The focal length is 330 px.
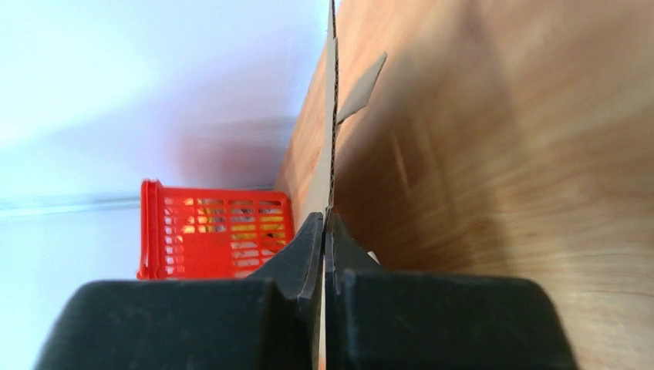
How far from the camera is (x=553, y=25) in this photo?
5.06 inches

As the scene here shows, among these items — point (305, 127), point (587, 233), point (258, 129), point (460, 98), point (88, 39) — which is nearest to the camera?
point (587, 233)

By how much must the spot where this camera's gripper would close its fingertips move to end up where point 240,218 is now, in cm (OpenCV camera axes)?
(-13.7, 4.3, 41.9)

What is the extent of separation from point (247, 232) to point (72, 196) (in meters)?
0.495

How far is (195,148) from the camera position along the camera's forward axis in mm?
633

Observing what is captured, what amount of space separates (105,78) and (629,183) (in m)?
0.511

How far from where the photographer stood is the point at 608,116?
0.368 ft

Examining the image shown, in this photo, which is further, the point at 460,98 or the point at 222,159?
the point at 222,159

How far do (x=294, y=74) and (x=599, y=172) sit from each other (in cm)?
40.4

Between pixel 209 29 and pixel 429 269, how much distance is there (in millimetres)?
341

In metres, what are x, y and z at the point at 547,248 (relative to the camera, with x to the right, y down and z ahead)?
(0.093, 0.027, 0.136)

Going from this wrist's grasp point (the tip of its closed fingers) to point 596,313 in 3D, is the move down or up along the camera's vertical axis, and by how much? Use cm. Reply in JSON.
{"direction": "down", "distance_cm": 3.0}

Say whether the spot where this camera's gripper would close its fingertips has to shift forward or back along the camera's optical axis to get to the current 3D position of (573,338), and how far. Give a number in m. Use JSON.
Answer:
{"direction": "back", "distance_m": 0.022}

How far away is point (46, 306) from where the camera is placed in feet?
2.315

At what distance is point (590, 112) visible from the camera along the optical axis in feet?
0.386

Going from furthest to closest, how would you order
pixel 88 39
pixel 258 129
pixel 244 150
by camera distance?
1. pixel 244 150
2. pixel 258 129
3. pixel 88 39

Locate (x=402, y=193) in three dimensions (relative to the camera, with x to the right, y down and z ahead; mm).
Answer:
(58, 7, 243)

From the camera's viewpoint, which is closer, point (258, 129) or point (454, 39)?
point (454, 39)

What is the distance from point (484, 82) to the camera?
0.535 feet

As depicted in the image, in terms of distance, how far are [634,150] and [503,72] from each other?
0.064m

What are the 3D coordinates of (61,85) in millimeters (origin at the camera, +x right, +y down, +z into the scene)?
(-338, -126, 422)

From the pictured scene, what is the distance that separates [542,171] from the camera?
0.448 feet

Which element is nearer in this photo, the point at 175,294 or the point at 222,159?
the point at 175,294

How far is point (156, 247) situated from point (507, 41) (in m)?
0.512

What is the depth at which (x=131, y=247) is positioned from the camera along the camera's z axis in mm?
790

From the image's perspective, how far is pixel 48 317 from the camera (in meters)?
0.701

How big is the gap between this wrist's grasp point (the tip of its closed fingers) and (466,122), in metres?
0.101
